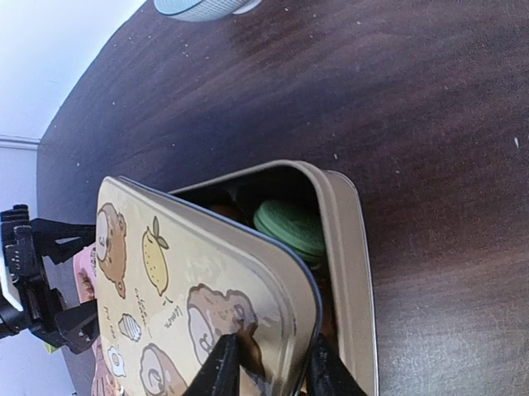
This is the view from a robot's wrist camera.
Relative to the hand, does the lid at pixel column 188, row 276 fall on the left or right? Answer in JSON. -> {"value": "left"}
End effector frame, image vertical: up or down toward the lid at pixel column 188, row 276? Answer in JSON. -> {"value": "up"}
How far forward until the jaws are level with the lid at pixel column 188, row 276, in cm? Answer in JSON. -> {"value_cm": 2.4}
